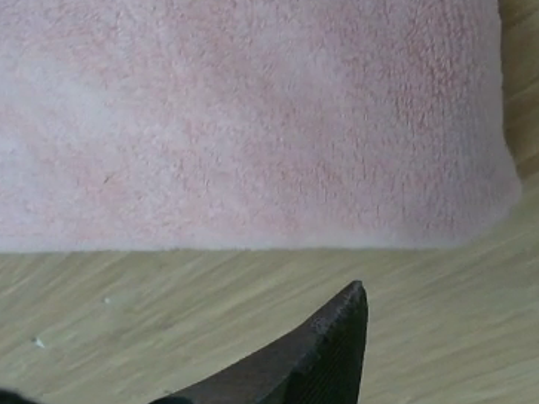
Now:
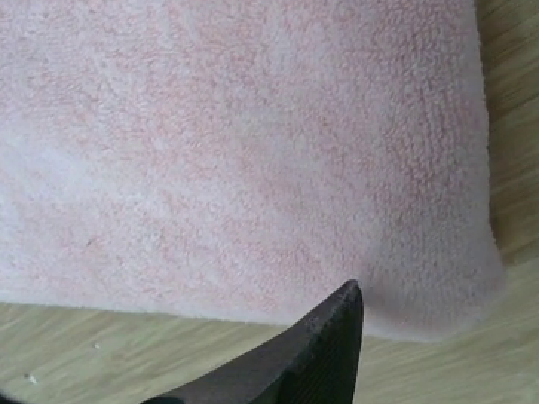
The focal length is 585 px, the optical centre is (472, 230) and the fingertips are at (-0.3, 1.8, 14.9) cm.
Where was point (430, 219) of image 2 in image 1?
[451, 119]
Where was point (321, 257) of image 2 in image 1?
[342, 172]
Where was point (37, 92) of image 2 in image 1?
[55, 24]
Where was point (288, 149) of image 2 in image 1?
[309, 64]
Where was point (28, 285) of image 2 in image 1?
[44, 230]
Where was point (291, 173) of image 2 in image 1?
[312, 88]
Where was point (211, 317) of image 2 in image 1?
[232, 246]
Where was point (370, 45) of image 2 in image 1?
out of view
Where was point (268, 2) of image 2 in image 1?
out of view
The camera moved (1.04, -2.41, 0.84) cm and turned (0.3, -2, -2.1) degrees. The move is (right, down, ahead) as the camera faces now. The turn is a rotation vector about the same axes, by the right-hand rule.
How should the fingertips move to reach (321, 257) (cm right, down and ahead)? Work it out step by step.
Match in image 1: (342, 172)
Lens distortion: small
With the camera's turn undone = (342, 172) rotated by (-0.3, 2, 2.1) degrees = (365, 171)
Disparity in y = 171 − 257 = -86 px
Pixels from centre = 171 − 230 = -59 px
Depth = (focal length × move down − pixels from centre × move ahead) / disparity = (585 × (-2.41) − (-59) × 0.84) / (-86) = (-1409.85 − (-49.56)) / (-86) = -1360.29 / (-86) = 15.8 cm
Right of the camera = (x − centre x) × depth / focal length = (321 − 472) × 15.8 / 585 = -4.1 cm
Down from the camera = (y − centre y) × depth / focal length = (257 − 230) × 15.8 / 585 = 0.7 cm
Offset = (right, down, depth) − fingertips = (-4.1, 0.7, 15.8) − (-0.3, 1.8, 14.9) = (-3.8, -1.1, 0.9) cm
Between the fingers? maybe
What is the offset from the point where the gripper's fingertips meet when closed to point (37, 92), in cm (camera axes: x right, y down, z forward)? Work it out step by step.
Match in image 1: (55, 24)
Lens distortion: small
With the camera's turn undone = (55, 24) rotated by (-0.3, 2, 2.1) degrees = (93, 18)
Disparity in y = 18 − 92 = -74 px
Pixels from centre = 18 − 230 = -212 px
Depth = (focal length × move down − pixels from centre × move ahead) / disparity = (585 × (-2.41) − (-212) × 0.84) / (-74) = (-1409.85 − (-178.08)) / (-74) = -1231.77 / (-74) = 16.6 cm
Right of the camera ≈ -12.5 cm
Down from the camera ≈ -4.0 cm
Offset = (right, down, depth) − fingertips = (-12.5, -4.0, 16.6) − (-0.3, 1.8, 14.9) = (-12.2, -5.8, 1.7) cm
Between the fingers? no
